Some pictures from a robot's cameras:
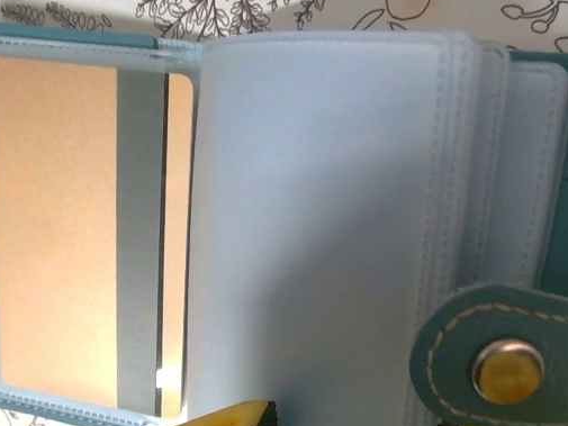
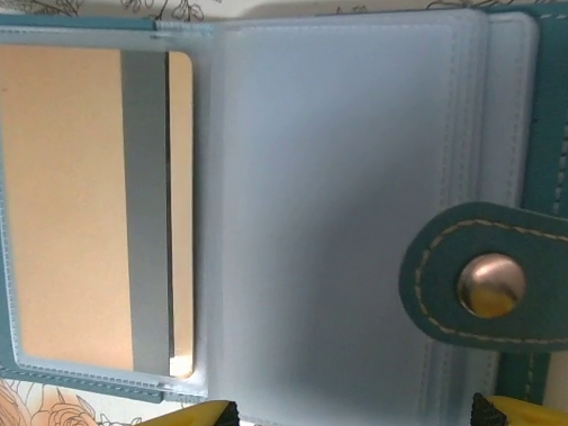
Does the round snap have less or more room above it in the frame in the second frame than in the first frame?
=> less
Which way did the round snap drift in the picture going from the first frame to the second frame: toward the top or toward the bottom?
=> toward the top
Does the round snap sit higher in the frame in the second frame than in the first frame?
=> yes
